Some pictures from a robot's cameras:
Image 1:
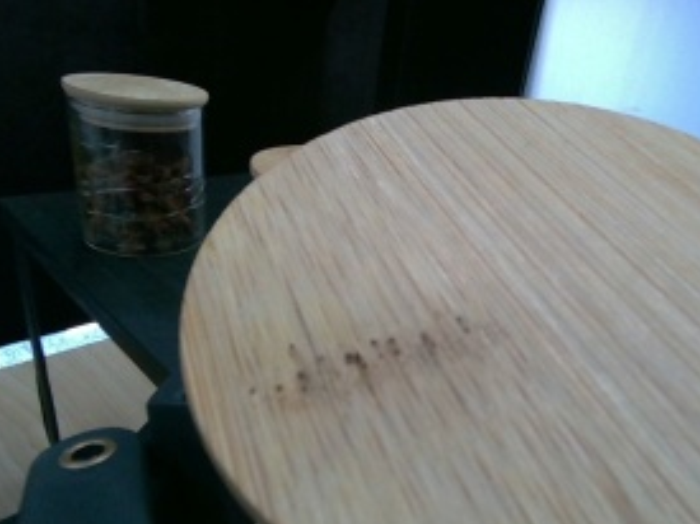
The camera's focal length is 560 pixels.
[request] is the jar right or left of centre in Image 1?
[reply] left
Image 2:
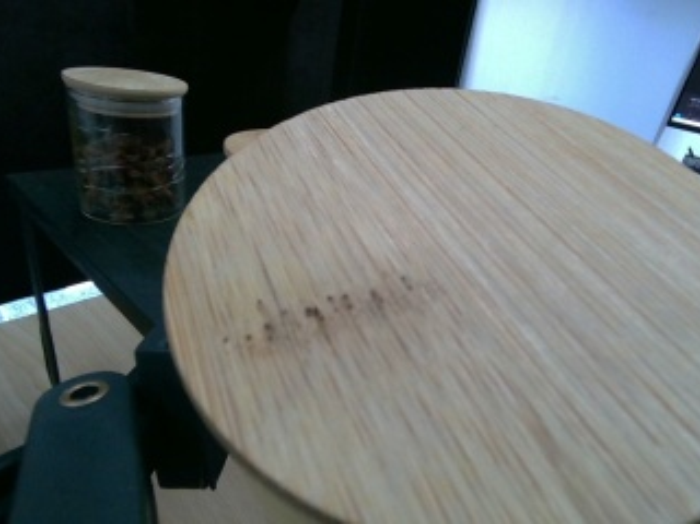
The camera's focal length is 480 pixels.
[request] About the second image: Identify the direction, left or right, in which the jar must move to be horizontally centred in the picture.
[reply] right
